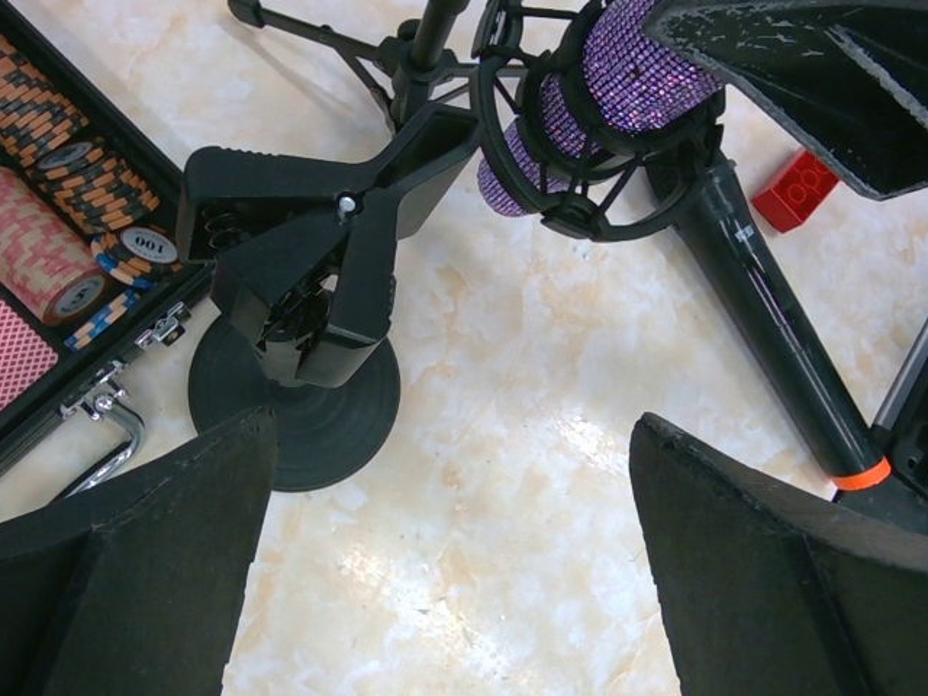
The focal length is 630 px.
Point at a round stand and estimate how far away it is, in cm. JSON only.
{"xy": [335, 421], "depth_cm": 32.7}
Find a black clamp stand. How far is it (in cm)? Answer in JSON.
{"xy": [297, 221], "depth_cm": 12.8}
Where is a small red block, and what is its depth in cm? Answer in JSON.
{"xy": [801, 184], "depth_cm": 41.2}
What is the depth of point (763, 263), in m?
0.372
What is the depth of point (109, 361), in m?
0.287
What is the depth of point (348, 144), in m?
0.371
